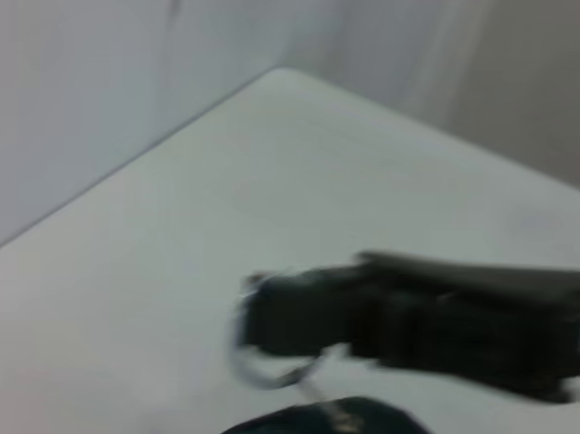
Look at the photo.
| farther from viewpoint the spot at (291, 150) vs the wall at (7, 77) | The spot at (291, 150). |
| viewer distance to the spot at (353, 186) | 68.2 cm. |
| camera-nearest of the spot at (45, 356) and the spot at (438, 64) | The spot at (45, 356). |
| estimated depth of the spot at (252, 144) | 69.8 cm. |
